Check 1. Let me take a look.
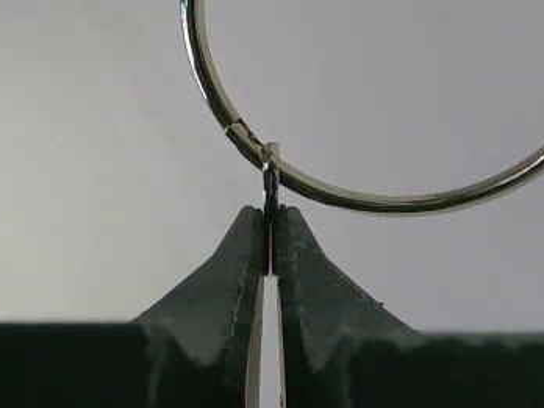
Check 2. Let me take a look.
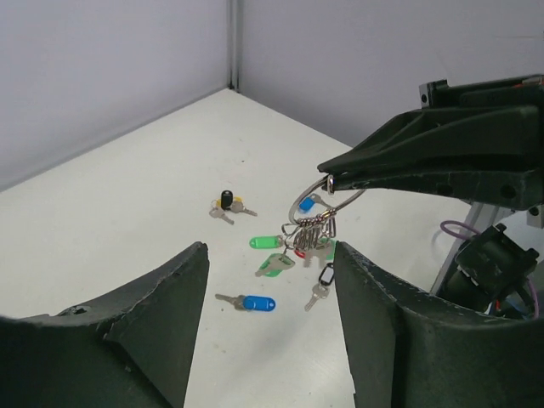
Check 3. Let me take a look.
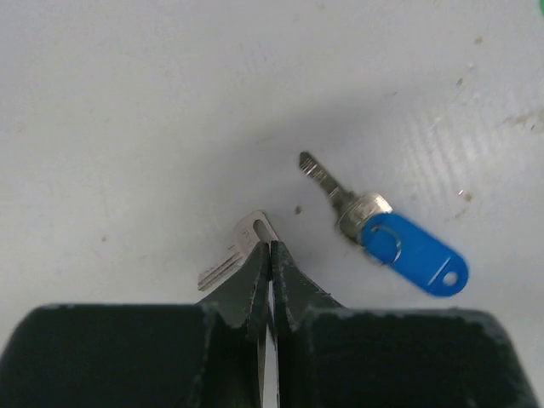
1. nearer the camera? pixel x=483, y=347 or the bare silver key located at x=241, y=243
pixel x=483, y=347
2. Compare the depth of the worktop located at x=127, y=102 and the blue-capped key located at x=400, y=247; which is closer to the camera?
the blue-capped key
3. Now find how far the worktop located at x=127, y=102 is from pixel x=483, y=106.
about 16.6 cm
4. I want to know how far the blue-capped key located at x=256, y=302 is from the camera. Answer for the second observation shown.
about 49.3 cm
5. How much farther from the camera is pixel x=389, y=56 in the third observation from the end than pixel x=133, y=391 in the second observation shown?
60.6 cm
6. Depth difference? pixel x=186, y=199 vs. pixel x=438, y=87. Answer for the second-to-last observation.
about 41.0 cm
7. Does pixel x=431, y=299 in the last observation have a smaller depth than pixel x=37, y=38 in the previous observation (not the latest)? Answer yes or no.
yes
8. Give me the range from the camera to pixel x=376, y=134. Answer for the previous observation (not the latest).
about 24.0 cm
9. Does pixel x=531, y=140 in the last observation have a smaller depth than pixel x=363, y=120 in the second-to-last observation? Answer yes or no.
yes
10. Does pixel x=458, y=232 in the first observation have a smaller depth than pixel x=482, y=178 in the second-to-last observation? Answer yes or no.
no
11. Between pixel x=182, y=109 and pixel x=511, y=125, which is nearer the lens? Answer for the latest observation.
pixel x=511, y=125
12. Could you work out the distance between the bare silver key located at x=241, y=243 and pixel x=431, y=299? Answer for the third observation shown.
about 9.1 cm
